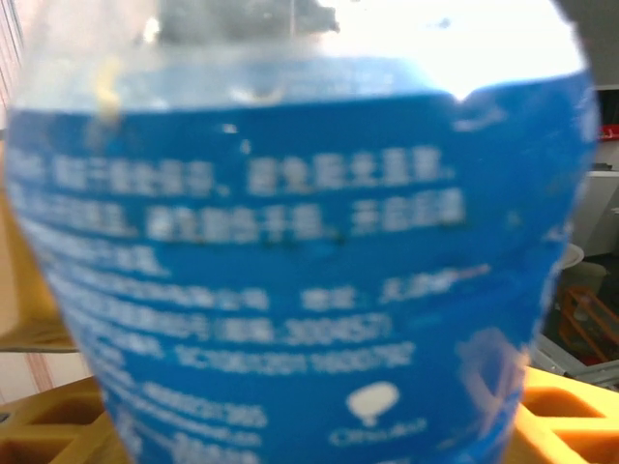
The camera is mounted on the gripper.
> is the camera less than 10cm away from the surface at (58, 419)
Yes
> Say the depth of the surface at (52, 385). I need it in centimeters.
Around 71.6cm
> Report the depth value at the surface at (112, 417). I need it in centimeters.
Around 6.3cm
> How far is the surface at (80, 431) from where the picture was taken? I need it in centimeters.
Around 6.0cm
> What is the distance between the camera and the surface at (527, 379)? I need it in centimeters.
Around 7.1cm
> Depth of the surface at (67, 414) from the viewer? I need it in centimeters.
Around 6.9cm
